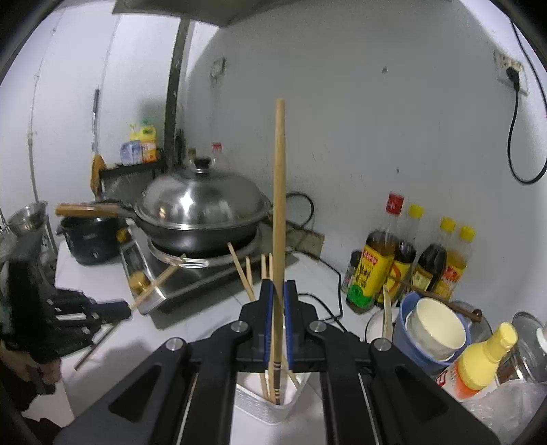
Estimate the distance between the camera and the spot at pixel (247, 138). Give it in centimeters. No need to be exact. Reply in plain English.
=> The image puts the spot at pixel (247, 138) at a depth of 68 cm.
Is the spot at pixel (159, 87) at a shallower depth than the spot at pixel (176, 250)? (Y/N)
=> N
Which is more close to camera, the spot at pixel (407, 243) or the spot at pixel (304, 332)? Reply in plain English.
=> Looking at the spot at pixel (407, 243) and the spot at pixel (304, 332), what sits nearer the lens is the spot at pixel (304, 332).
